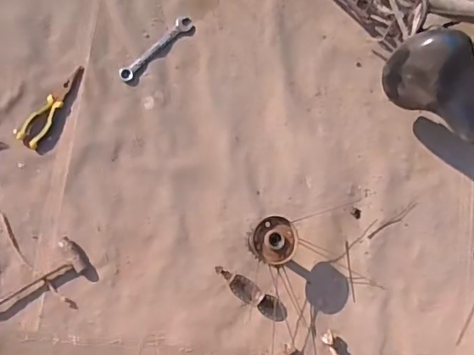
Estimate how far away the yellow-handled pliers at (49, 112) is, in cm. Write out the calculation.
Opposite edges: (81, 66), (24, 146)
Physical size parallel to the image plane ≈ 19.6 cm
Size in pixels = √((81 - 24)² + (146 - 66)²) = 98 px
Focal length ≈ 500 px
Distance = focal length · physical size / size in pixels = 500 · 19.6 / 98 = 100.0 cm
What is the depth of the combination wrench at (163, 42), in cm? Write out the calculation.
Opposite edges: (120, 78), (190, 18)
Physical size parallel to the image plane ≈ 19.3 cm
Size in pixels = √((190 - 120)² + (78 - 18)²) = 92 px
Distance = focal length · physical size / size in pixels = 500 · 19.3 / 92 = 104.9 cm
